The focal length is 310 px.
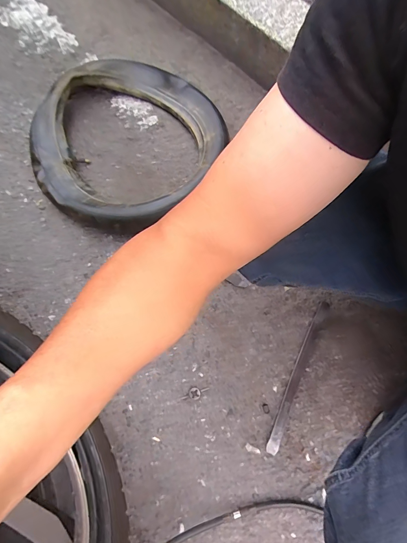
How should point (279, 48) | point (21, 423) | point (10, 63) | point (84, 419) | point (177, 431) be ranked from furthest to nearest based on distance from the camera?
1. point (10, 63)
2. point (279, 48)
3. point (177, 431)
4. point (84, 419)
5. point (21, 423)

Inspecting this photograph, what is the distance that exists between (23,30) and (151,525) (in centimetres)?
109.7

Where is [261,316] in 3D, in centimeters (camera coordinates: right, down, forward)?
(11.2, 8.7, 60.4)

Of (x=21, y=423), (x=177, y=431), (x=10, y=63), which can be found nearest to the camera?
(x=21, y=423)

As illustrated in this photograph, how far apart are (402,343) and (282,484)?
1.104 feet

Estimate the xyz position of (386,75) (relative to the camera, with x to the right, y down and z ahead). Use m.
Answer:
(0.101, -0.108, 0.172)

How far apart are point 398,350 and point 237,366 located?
0.308m

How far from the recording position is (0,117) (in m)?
0.704

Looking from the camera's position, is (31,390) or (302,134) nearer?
(31,390)

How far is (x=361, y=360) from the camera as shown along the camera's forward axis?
23.19 inches

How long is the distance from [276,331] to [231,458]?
231 millimetres

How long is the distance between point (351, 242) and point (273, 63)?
1.839ft

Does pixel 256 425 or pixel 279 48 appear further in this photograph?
pixel 279 48

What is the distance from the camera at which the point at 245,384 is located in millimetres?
569

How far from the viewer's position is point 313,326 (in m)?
0.592

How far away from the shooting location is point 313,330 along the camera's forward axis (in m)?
0.591

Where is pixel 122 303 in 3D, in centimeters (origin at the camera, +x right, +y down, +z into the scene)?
(-5.6, 2.3, 21.8)

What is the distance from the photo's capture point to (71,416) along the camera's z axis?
186mm

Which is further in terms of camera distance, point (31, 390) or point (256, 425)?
point (256, 425)

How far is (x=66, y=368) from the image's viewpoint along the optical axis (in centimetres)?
18.4

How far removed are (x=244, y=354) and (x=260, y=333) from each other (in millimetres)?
51

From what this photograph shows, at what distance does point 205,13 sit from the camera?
0.770 m

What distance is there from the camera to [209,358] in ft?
1.898
